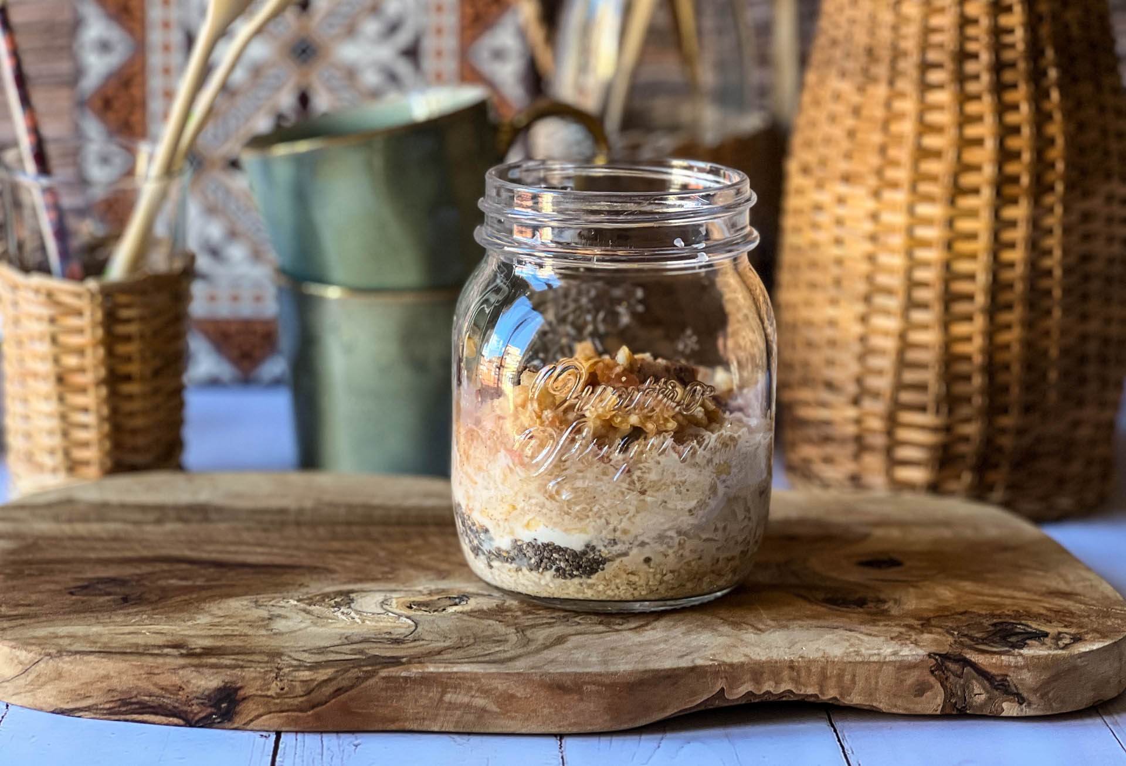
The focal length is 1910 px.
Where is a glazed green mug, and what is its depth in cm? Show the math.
Location: (386, 187)
Endpoints: (268, 227), (592, 119)
Span in pixels = √((592 − 268)² + (227 − 119)²) = 342 px
Real span ≈ 12.7 cm
Distance = focal length × real span / span in pixels = 1910 × 12.7 / 342 = 70.9 cm
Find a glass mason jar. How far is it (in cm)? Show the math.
Location: (615, 386)
Endpoints: (608, 609), (619, 167)
Span in pixels = √((619 − 608)² + (609 − 167)²) = 442 px
Real span ≈ 13.6 cm
Distance = focal length × real span / span in pixels = 1910 × 13.6 / 442 = 58.8 cm
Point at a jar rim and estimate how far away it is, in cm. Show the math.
Location: (619, 213)
Endpoints: (481, 208), (749, 215)
Span in pixels = √((749 − 481)² + (215 − 208)²) = 268 px
Real span ≈ 8.3 cm
Distance = focal length × real span / span in pixels = 1910 × 8.3 / 268 = 59.2 cm
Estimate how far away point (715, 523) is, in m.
0.58
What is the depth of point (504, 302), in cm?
60.4
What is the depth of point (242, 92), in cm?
85.4
